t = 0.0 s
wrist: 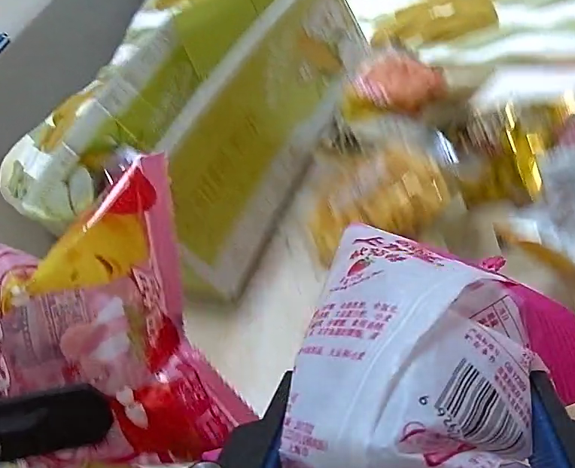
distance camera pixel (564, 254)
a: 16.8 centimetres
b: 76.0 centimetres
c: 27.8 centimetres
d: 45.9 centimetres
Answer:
a
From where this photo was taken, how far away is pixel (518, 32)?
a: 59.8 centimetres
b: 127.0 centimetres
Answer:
a
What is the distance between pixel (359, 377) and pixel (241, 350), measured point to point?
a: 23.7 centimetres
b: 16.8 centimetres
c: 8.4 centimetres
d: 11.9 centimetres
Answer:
a
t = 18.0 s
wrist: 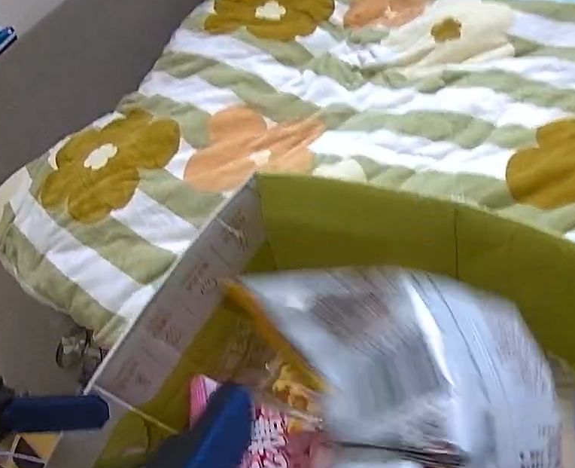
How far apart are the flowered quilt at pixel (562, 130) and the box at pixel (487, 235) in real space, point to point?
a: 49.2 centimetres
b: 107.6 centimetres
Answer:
a
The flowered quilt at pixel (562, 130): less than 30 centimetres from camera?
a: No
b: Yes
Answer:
a
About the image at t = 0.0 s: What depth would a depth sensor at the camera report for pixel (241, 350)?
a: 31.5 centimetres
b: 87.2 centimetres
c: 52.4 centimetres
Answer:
a
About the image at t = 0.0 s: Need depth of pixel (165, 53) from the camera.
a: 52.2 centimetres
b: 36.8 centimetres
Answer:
a
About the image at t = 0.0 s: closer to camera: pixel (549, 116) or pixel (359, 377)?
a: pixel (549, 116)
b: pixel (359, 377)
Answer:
b
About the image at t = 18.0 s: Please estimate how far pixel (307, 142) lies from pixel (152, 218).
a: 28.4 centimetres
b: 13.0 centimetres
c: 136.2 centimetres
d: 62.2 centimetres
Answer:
a
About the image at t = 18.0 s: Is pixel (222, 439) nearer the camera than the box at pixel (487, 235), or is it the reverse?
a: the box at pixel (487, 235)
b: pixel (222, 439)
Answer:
b
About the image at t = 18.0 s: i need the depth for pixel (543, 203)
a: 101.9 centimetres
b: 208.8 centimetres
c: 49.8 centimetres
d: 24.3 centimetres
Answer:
c
